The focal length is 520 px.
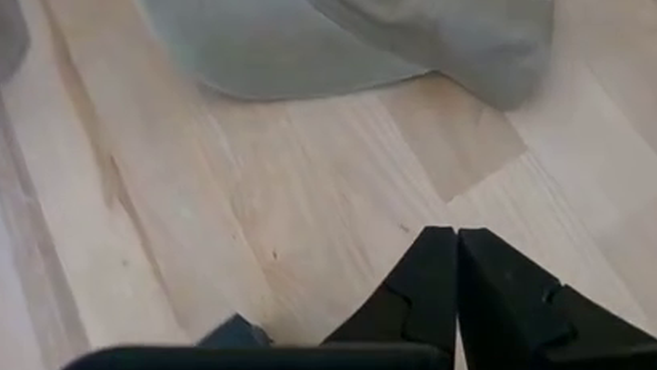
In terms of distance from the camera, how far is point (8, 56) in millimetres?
341

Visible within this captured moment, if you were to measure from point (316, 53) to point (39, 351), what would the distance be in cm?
20.8

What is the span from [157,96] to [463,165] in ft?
0.58

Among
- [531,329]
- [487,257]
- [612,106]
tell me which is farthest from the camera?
[612,106]

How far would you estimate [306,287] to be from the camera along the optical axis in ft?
0.86

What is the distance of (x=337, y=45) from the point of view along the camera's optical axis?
0.826 feet

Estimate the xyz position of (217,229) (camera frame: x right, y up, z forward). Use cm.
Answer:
(-5.6, -2.3, 28.0)

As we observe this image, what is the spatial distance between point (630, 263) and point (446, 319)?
7.77 inches

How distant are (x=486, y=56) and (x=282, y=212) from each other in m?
0.13

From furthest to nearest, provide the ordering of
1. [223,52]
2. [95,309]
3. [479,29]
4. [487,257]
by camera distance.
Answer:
1. [95,309]
2. [223,52]
3. [479,29]
4. [487,257]

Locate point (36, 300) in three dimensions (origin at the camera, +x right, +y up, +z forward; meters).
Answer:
(-0.151, -0.060, 0.301)

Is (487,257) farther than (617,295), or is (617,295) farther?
(617,295)

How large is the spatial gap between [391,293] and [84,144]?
28.3 cm

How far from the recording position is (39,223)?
0.31m

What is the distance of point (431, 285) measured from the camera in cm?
7.4

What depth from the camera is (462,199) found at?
247 mm

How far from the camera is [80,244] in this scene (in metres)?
0.30

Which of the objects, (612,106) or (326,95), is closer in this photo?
(612,106)

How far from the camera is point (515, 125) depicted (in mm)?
246

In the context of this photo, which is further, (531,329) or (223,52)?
(223,52)

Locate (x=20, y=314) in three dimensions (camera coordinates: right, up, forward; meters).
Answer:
(-0.159, -0.067, 0.302)

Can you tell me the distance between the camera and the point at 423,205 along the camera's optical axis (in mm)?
252

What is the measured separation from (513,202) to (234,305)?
14.6 centimetres
